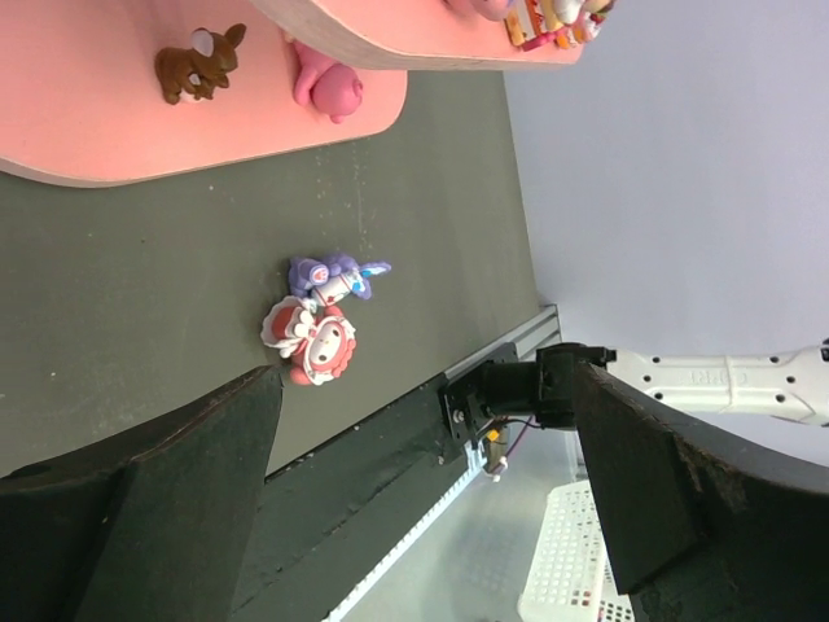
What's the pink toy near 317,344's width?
51 millimetres

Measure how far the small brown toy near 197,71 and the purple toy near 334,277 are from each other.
150 millimetres

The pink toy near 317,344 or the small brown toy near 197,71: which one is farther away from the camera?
The pink toy

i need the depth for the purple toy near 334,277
356 millimetres

